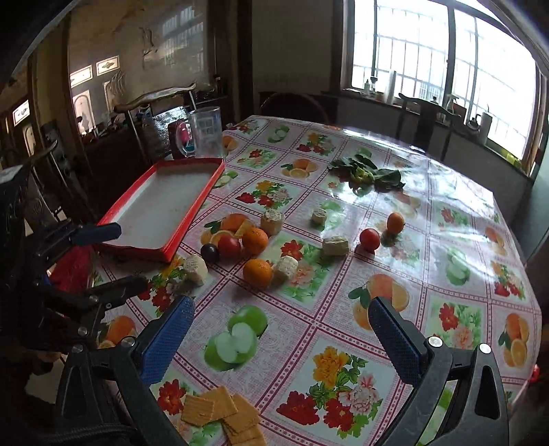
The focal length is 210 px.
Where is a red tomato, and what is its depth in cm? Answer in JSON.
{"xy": [369, 236], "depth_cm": 28.8}
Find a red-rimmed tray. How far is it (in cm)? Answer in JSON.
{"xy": [155, 212], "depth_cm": 36.4}
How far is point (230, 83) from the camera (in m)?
1.396
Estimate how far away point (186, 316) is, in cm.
10.0
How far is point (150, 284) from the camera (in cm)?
25.2
